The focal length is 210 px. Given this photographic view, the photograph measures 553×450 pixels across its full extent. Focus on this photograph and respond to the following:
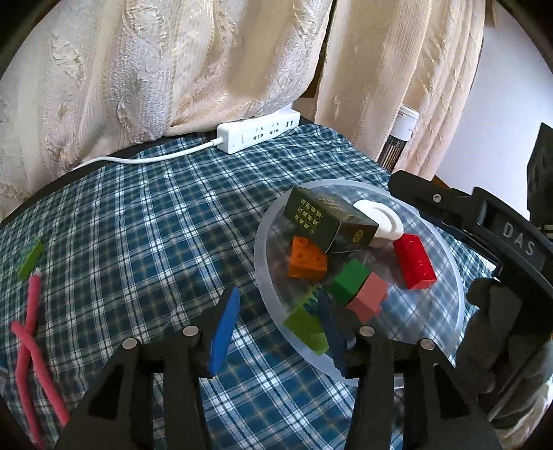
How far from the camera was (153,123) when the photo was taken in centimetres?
25.8

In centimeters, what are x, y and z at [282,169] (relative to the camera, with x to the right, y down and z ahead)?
(0.8, -9.4, 29.9)

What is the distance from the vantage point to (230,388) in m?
0.118

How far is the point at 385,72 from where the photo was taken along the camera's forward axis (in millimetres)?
335

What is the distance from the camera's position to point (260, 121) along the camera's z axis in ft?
1.040

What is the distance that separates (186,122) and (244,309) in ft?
1.043

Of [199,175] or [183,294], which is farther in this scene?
[199,175]

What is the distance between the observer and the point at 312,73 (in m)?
0.298

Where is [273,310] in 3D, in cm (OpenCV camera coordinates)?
(-0.2, 4.9, 13.2)

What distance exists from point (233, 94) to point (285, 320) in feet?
1.150

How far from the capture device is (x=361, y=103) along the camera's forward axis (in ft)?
1.394

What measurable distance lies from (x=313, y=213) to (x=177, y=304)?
0.136 meters

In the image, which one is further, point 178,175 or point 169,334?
point 178,175

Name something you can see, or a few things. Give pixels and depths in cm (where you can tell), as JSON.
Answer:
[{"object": "light-green studded brick", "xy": [304, 325], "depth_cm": 11.5}, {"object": "clear round plastic bowl", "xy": [456, 277]}]

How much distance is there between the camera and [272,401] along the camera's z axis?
0.116 metres

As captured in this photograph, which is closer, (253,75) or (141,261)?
(141,261)

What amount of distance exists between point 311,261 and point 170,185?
0.201 m

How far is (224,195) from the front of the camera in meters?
0.246
